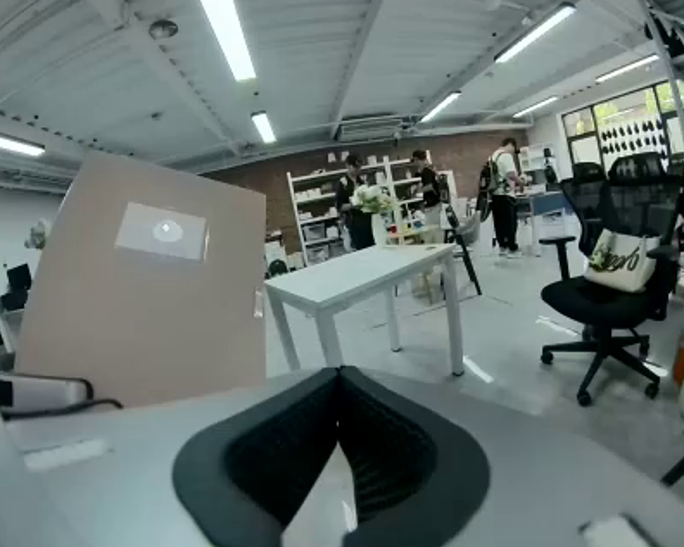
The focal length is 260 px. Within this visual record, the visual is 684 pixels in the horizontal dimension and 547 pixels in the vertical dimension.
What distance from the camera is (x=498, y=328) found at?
1795mm

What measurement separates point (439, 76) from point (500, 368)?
4.303 m

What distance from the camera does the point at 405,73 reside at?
125.35 inches

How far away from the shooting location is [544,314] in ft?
5.758

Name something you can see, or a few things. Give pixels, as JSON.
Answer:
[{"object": "binder", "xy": [145, 276]}]

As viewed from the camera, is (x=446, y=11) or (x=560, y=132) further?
(x=560, y=132)

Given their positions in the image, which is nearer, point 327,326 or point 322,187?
point 327,326

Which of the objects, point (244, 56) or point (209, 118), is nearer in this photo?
point (244, 56)

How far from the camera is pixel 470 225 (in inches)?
93.14

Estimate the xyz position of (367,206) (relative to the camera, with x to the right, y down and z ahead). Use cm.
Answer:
(14.8, -39.5, 149.3)

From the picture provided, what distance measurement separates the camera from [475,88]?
383.2 cm

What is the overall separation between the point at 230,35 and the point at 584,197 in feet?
10.434

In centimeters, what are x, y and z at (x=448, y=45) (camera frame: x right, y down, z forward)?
(139.1, -291.3, 249.9)

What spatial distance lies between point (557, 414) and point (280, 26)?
11.524 ft

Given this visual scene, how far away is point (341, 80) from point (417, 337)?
11.478ft

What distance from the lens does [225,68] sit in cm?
226.4

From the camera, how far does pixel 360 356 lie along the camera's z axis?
6.289 ft

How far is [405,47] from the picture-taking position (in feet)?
8.173
